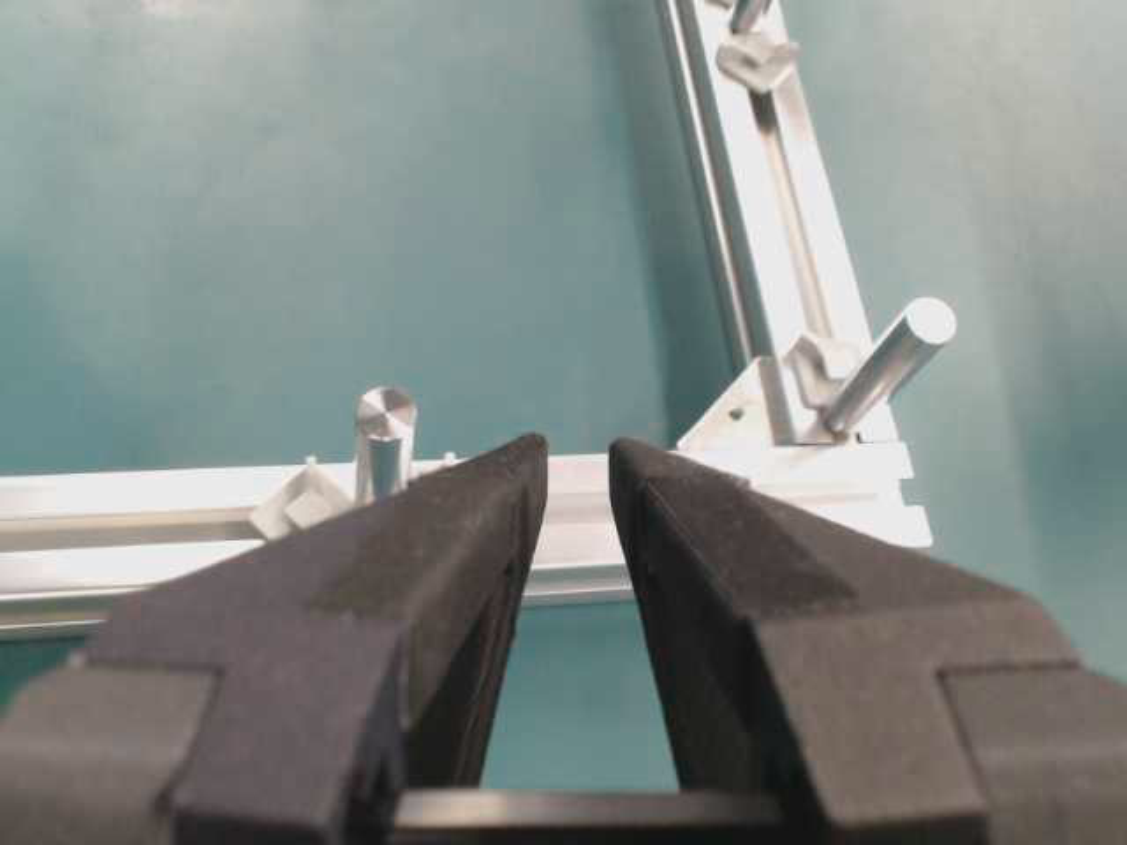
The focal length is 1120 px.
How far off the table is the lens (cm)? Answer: Roughly 28.2 cm.
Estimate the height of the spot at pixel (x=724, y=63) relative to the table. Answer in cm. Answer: Roughly 3.0 cm.
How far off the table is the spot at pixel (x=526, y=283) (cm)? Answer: Roughly 0.0 cm.
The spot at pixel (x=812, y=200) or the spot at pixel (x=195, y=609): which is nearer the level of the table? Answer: The spot at pixel (x=812, y=200).
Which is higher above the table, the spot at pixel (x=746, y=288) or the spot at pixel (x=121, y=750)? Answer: The spot at pixel (x=121, y=750).
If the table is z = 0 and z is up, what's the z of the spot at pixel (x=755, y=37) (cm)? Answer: Roughly 3.4 cm.
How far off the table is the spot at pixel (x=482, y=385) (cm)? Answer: Roughly 0.0 cm.
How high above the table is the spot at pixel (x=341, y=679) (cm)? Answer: Roughly 22.1 cm.
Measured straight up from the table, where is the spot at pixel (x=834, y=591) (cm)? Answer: Roughly 21.9 cm.
